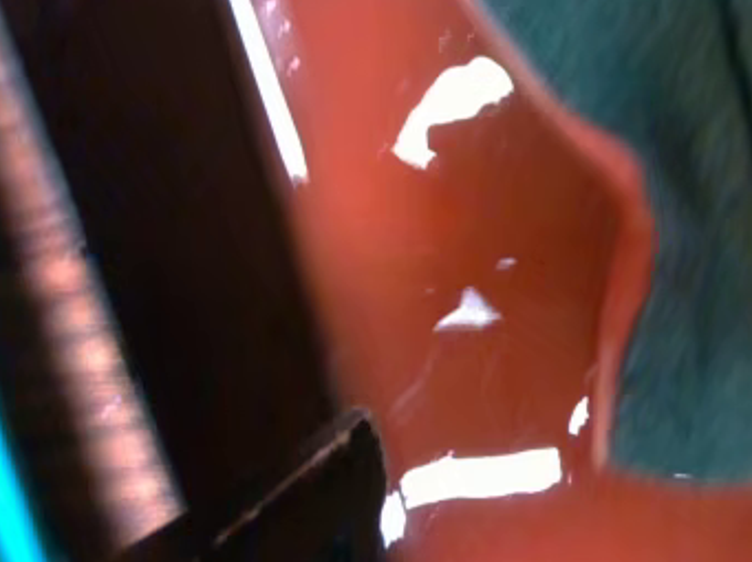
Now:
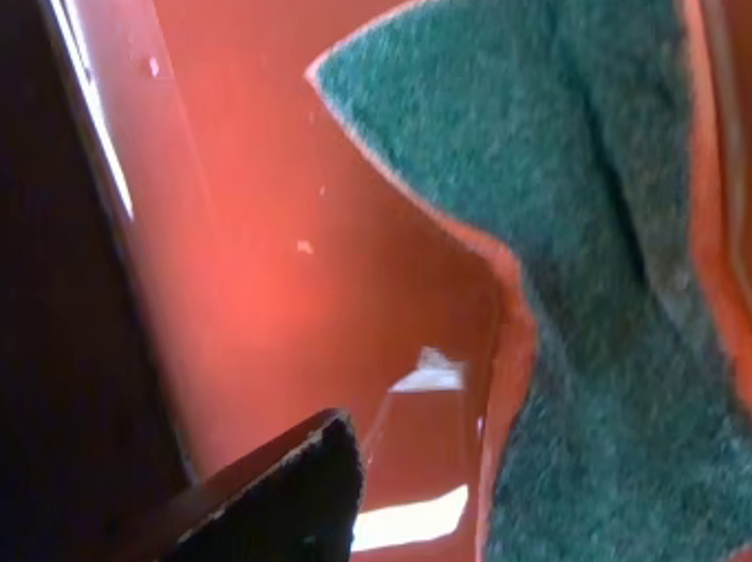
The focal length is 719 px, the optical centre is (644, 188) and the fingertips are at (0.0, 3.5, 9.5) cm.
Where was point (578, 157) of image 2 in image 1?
[715, 60]
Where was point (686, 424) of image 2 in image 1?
out of view
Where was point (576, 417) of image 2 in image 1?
[707, 302]
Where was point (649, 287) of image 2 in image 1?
out of view
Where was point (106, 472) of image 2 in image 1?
[257, 372]
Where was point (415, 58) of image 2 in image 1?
out of view
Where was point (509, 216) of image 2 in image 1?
[648, 117]
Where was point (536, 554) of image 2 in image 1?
[664, 432]
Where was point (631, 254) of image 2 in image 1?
out of view
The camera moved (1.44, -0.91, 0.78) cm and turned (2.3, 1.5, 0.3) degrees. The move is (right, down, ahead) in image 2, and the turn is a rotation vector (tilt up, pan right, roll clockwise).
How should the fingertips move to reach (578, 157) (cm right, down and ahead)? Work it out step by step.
Match in image 1: (715, 60)
Lens distortion: small
Corrected for the turn = (715, 60) rotated by (-2.3, -1.5, -0.3) degrees = (695, 90)
Disparity in x = 695 − 578 = 117 px
Pixels from centre = 695 − 644 = 51 px
Depth = (focal length × move right − pixels from centre × move ahead) / disparity = (719 × 1.44 − 51 × 0.78) / 117 = (1035.36 − 39.78) / 117 = 995.58 / 117 = 8.5 cm
Right of the camera = (x − centre x) × depth / focal length = (578 − 644) × 8.5 / 719 = -0.8 cm
Down from the camera = (y − centre y) × depth / focal length = (157 − 188) × 8.5 / 719 = -0.4 cm
Offset = (right, down, depth) − fingertips = (-0.8, -0.4, 8.5) − (0.0, 3.5, 9.5) = (-0.8, -3.9, -1.0) cm
Would closing now pinch that exact spot? no
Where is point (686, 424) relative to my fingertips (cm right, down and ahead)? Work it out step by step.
Match in image 1: out of view, so can't triangulate
Depth ≈ 10.2 cm
Right of the camera = (x − centre x) × depth / focal length = (686 − 644) × 10.2 / 719 = 0.6 cm
Down from the camera = (y − centre y) × depth / focal length = (424 − 188) × 10.2 / 719 = 3.3 cm
Offset = (right, down, depth) − fingertips = (0.6, 3.3, 10.2) − (0.0, 3.5, 9.5) = (0.6, -0.2, 0.7) cm
Would closing now pinch that exact spot? maybe
